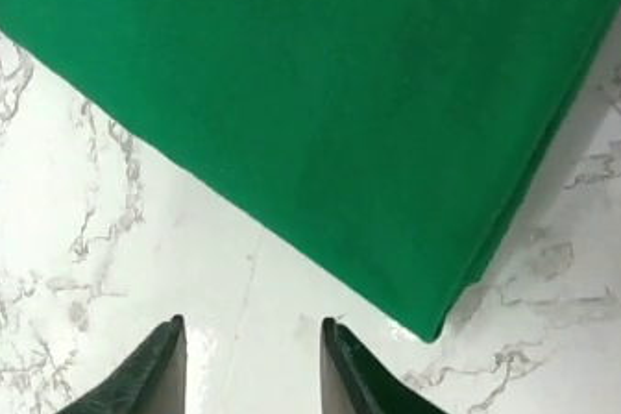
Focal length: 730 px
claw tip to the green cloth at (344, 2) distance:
8 cm
